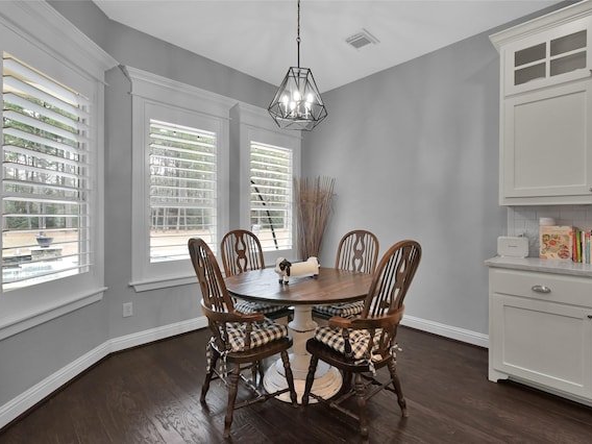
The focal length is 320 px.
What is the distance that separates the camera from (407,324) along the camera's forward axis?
136 inches

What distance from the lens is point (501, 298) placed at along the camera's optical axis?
2275 millimetres

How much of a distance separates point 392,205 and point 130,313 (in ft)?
9.26

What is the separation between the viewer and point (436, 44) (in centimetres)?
310

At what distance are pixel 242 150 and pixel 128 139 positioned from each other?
1.22 meters

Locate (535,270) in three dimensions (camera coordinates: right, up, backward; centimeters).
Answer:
(161, -33, -213)

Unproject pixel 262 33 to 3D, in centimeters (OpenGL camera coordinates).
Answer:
(-31, 173, -299)

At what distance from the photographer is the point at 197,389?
88.8 inches

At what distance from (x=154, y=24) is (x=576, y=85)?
10.9ft

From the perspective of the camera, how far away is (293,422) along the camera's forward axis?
73.9 inches

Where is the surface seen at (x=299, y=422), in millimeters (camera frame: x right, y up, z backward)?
(23, -1162, -1877)

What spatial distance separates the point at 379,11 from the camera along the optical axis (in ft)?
8.64

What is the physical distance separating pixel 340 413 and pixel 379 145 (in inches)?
109

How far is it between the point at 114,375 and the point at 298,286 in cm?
160

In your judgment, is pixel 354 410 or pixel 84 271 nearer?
pixel 354 410

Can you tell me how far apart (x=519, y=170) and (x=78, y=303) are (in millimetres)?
3445

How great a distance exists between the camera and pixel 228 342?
1.85 meters

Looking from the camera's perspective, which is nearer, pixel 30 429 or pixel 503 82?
pixel 30 429

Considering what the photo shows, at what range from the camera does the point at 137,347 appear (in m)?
2.97

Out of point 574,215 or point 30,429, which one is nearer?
point 30,429

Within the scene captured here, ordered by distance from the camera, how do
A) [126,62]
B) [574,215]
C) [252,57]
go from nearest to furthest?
[574,215]
[126,62]
[252,57]

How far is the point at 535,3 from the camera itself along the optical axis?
2.51 m

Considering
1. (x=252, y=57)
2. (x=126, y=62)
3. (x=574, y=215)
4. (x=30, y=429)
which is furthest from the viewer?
(x=252, y=57)
